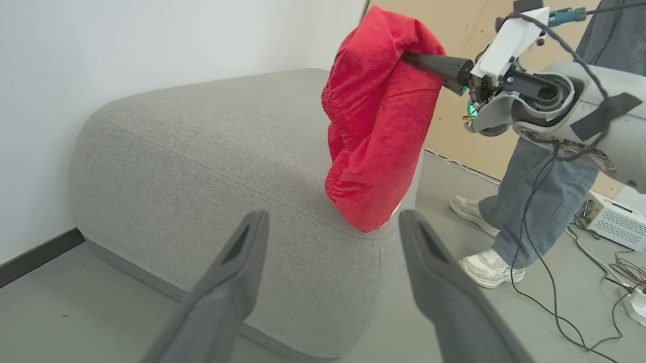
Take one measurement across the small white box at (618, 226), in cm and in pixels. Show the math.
Real span ~ 18.4 cm
Edges: (612, 240), (627, 207)
Apparent span = sqrt((627 - 612)**2 + (240 - 207)**2) = 36 px
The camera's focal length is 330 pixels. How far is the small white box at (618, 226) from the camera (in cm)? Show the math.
Depth = focal length * real span / apparent span = 330 * 18.4 / 36 = 168.7 cm
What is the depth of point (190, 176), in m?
0.460
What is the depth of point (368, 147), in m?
0.353
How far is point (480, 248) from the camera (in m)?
1.160
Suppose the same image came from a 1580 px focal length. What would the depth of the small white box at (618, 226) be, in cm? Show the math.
Depth = focal length * real span / apparent span = 1580 * 18.4 / 36 = 807.6 cm
